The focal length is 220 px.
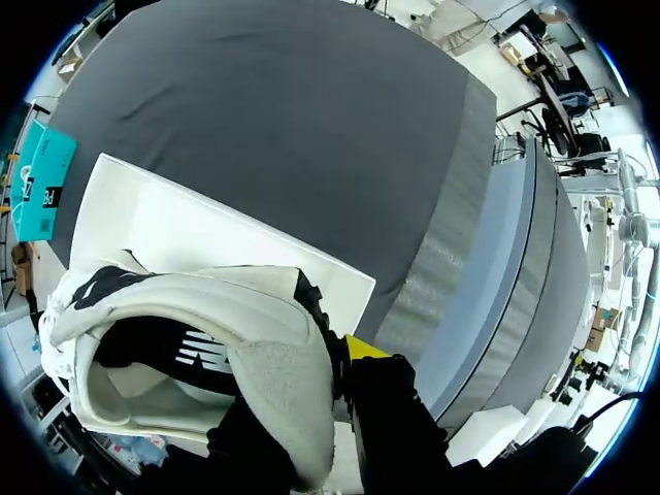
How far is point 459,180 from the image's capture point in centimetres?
37.1

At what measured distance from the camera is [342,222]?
0.34 meters

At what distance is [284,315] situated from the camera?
0.252ft

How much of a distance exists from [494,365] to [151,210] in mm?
839

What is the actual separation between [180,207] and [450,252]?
1.417 feet

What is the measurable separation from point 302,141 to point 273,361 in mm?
330

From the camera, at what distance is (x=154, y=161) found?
27.0 cm

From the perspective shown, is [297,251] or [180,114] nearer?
[297,251]

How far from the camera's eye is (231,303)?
0.07 m

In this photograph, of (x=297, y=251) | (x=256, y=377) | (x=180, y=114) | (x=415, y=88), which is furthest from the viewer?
(x=415, y=88)

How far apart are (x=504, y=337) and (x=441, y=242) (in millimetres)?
416

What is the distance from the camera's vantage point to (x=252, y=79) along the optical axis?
287mm

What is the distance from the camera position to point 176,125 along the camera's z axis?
0.27 meters

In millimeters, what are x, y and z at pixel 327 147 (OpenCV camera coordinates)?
(-2, -168, 322)

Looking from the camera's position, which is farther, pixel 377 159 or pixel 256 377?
pixel 377 159

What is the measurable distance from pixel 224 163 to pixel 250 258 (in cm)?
20.9

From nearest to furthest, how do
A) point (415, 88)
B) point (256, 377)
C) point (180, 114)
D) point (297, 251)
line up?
point (256, 377) < point (297, 251) < point (180, 114) < point (415, 88)

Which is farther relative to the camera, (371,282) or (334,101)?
(334,101)

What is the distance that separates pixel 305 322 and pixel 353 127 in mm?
348

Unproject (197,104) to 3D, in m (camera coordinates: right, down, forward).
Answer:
(-0.238, -0.270, 0.274)

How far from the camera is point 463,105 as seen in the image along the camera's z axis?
0.36 meters

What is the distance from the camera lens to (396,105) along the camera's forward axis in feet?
1.10

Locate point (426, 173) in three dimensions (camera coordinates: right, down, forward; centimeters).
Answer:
(18.1, -14.6, 35.5)
